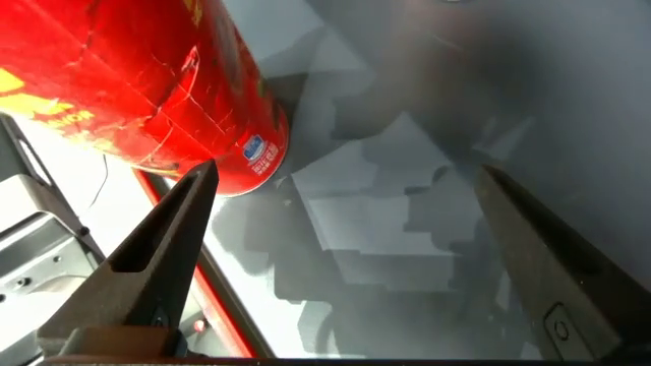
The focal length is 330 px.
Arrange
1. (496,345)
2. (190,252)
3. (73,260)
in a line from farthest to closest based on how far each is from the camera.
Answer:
(73,260), (496,345), (190,252)

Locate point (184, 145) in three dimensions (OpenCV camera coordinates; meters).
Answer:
(-0.045, -0.012, 0.107)

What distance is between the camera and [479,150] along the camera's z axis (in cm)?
18.6

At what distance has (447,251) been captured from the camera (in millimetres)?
175

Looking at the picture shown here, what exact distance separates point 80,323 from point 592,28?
27.0 cm

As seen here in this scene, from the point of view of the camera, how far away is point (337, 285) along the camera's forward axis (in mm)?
175

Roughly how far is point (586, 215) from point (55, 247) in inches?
18.52

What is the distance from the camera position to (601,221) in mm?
172

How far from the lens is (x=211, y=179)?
0.113 m

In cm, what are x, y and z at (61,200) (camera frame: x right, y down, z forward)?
(-30.7, 2.2, 38.4)

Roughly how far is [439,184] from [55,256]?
0.401 meters

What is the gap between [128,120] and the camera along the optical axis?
8.6cm

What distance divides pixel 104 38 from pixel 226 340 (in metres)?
0.156

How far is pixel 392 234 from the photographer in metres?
0.179

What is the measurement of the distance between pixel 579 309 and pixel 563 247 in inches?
0.67

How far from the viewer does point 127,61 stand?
7.1cm

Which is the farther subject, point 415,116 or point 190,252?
point 415,116

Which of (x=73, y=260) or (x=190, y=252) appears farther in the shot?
(x=73, y=260)

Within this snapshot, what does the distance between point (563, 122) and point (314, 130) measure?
14.0 cm

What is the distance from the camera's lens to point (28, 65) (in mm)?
62

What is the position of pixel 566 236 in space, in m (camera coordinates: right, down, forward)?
(0.060, 0.014, 0.083)

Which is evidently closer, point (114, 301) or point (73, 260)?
point (114, 301)

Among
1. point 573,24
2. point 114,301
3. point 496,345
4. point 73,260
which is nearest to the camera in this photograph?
point 114,301
